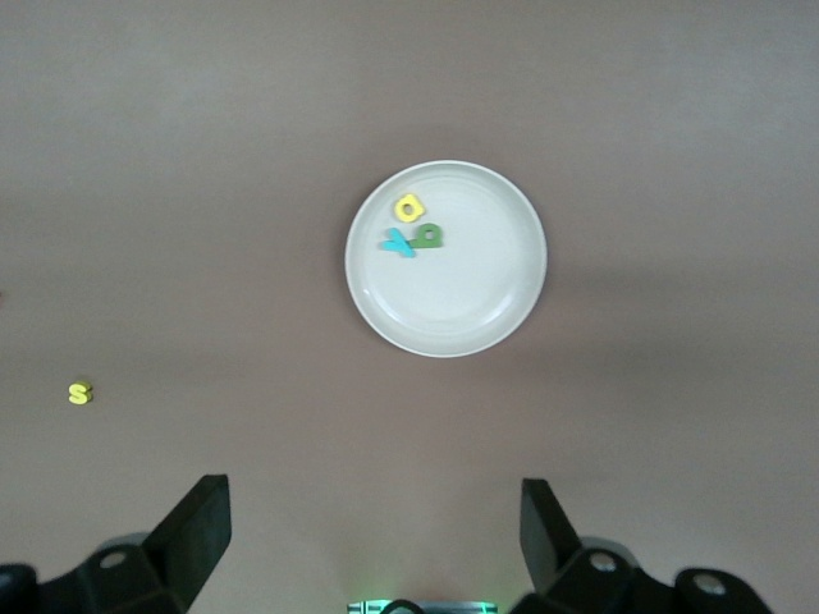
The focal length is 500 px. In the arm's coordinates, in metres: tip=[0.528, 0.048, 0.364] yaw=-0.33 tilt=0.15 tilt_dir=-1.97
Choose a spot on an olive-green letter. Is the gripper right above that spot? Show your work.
Olive-green letter: pixel (429, 234)
Going straight down, the gripper lands at: (402, 275)
Error right in the picture ≈ 0.028 m
Error up in the picture ≈ 0.042 m
Picture right, in the arm's axes = (cos(yaw), sin(yaw)) = (cos(-0.33), sin(-0.33)) = (0.946, -0.324)
Picture up, in the arm's axes = (-sin(yaw), cos(yaw)) = (0.324, 0.946)
Move = error right × picture right + error up × picture up = 0.028 × (0.946, -0.324) + 0.042 × (0.324, 0.946) = (0.040, 0.031) m
Goal = tip + move = (0.528, 0.048) + (0.040, 0.031) = (0.568, 0.079) m
Length of the move = √(0.040² + 0.031²) = 0.051 m
Lined up (within 0.02 m)? 0.051 ≥ 0.02, so no
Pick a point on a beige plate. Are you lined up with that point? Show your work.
Beige plate: pixel (460, 293)
Going straight down, the gripper lands at: (402, 275)
Error right in the picture ≈ 0.060 m
Error up in the picture ≈ -0.020 m
Picture right, in the arm's axes = (cos(yaw), sin(yaw)) = (cos(-0.33), sin(-0.33)) = (0.946, -0.324)
Picture up, in the arm's axes = (-sin(yaw), cos(yaw)) = (0.324, 0.946)
Move = error right × picture right + error up × picture up = 0.060 × (0.946, -0.324) + (-0.020) × (0.324, 0.946) = (0.050, -0.038) m
Goal = tip + move = (0.528, 0.048) + (0.050, -0.038) = (0.578, 0.010) m
Length of the move = √(0.050² + (-0.038)²) = 0.063 m
Lined up (within 0.02 m)? 0.063 ≥ 0.02, so no
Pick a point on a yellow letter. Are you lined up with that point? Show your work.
Yellow letter: pixel (407, 209)
Going straight down, the gripper lands at: (402, 275)
Error right in the picture ≈ 0.006 m
Error up in the picture ≈ 0.068 m
Picture right, in the arm's axes = (cos(yaw), sin(yaw)) = (cos(-0.33), sin(-0.33)) = (0.946, -0.324)
Picture up, in the arm's axes = (-sin(yaw), cos(yaw)) = (0.324, 0.946)
Move = error right × picture right + error up × picture up = 0.006 × (0.946, -0.324) + 0.068 × (0.324, 0.946) = (0.028, 0.062) m
Goal = tip + move = (0.528, 0.048) + (0.028, 0.062) = (0.556, 0.110) m
Length of the move = √(0.028² + 0.062²) = 0.068 m
Lined up (within 0.02 m)? 0.068 ≥ 0.02, so no
